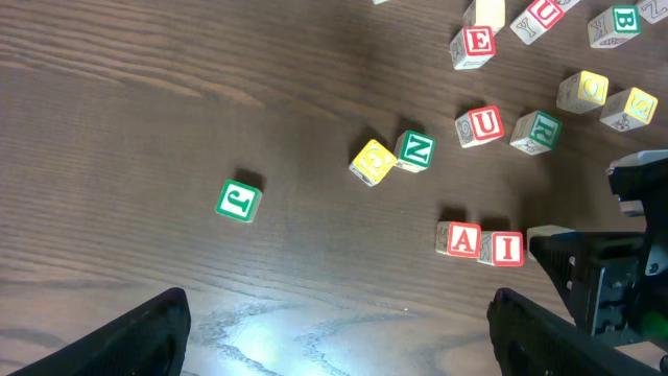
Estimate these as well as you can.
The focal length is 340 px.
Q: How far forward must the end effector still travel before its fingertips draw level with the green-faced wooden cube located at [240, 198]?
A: 186 mm
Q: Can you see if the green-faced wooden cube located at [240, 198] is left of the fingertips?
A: Yes
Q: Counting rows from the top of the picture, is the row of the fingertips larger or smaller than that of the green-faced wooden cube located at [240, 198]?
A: Larger
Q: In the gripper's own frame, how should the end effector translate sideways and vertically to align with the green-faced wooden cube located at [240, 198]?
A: 81 mm left and 64 mm down
